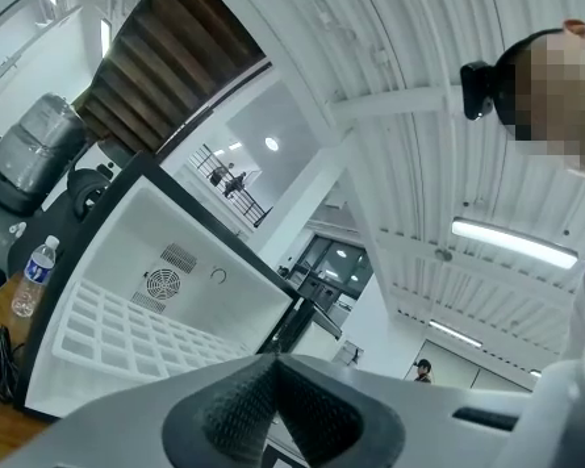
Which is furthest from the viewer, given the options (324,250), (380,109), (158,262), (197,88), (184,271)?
(324,250)

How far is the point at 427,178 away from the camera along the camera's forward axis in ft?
5.844

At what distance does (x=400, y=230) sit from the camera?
268.4 cm

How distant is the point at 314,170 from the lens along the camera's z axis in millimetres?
1771

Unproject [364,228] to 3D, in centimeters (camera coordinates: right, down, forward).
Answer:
(102.5, -9.6, 277.6)

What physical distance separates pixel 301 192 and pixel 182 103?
5.732 feet

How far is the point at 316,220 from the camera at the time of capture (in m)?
4.856

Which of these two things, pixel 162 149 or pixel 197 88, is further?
pixel 162 149

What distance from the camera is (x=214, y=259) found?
19.63 inches

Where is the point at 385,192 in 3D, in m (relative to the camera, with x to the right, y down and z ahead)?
(1.125, -0.516, 2.325)

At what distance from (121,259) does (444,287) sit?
4018mm

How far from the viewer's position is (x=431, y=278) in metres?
2.964

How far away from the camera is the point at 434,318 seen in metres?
3.751

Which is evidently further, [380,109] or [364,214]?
[364,214]

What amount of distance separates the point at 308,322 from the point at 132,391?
0.392 meters

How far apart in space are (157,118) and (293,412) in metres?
2.992

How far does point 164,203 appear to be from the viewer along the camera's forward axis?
0.221m
